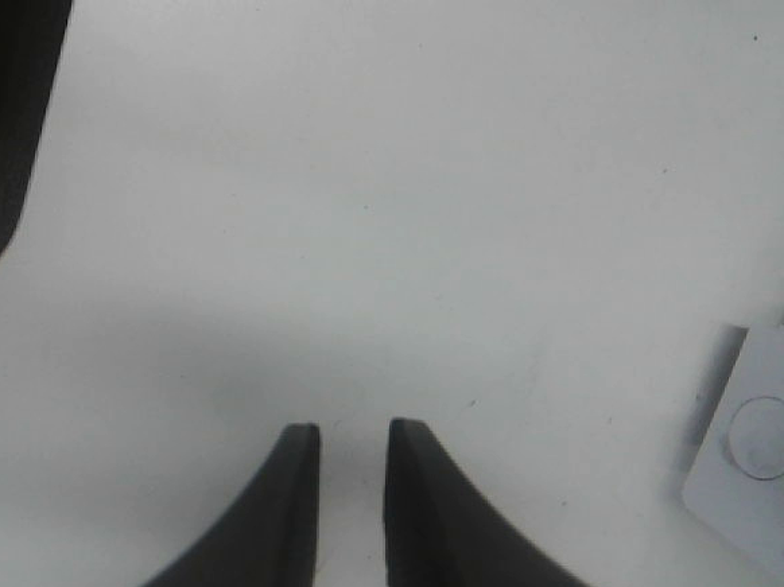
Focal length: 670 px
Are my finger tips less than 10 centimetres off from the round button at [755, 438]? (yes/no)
No
